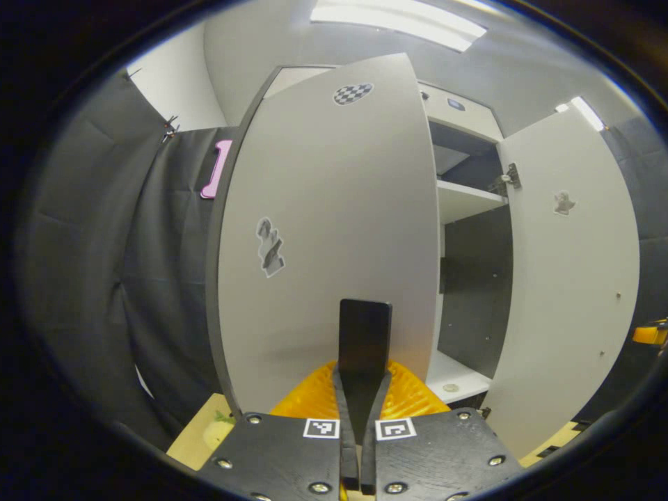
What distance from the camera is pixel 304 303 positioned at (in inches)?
8.05

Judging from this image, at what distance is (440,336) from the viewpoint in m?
0.589

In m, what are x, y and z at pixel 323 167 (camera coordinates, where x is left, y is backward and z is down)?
(0.012, -0.208, -0.094)

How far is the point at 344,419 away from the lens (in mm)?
71

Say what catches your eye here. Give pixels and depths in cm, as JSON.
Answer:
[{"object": "shelves", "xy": [466, 198], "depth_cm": 36.4}]

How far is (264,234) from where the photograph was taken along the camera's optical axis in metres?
0.238

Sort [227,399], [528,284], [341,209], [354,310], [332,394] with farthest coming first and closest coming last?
[528,284], [227,399], [341,209], [354,310], [332,394]

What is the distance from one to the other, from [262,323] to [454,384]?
46.2cm

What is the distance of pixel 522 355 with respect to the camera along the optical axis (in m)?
0.260

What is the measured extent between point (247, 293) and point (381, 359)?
0.186m

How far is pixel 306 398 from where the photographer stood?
0.296ft

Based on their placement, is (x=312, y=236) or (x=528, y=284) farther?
(x=528, y=284)

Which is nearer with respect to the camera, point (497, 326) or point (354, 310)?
point (354, 310)

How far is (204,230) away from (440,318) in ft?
2.993

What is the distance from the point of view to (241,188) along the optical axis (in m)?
0.270

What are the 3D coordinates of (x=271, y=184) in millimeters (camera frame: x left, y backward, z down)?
(75, -244, -88)

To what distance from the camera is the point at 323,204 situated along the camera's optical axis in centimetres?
20.2

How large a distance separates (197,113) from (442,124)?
2183mm
